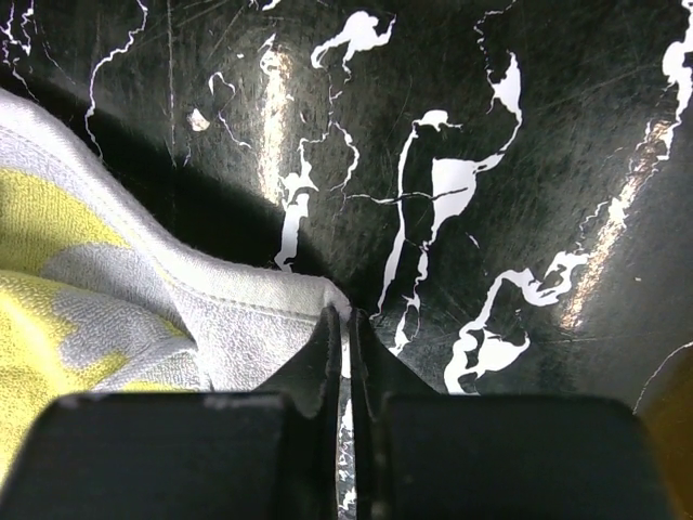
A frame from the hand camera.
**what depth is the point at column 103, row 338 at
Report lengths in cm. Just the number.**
16.2

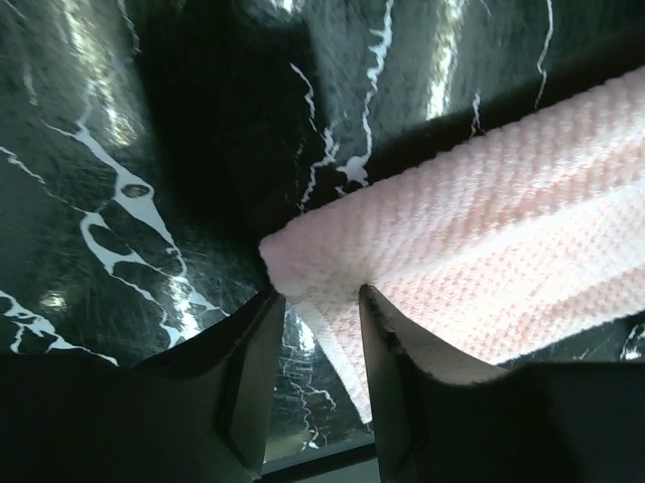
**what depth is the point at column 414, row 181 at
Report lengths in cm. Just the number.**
12.7

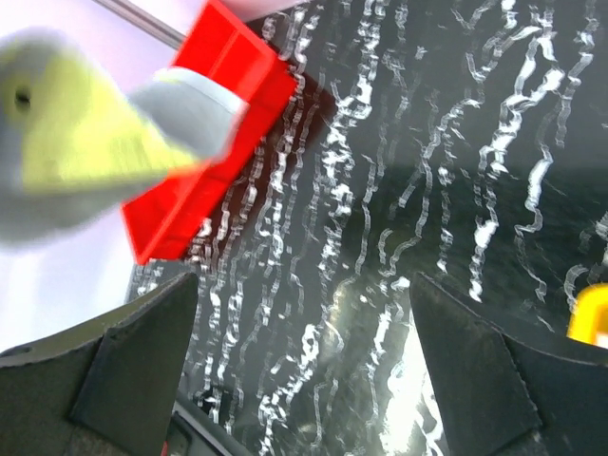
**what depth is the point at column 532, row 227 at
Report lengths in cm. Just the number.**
34.5

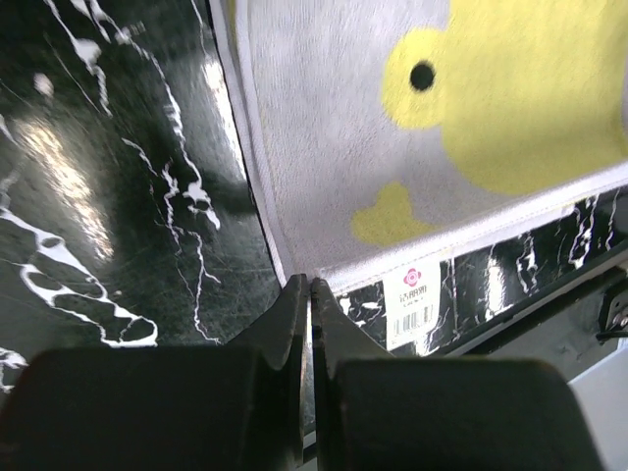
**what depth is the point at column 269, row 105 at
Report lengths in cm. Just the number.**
17.8

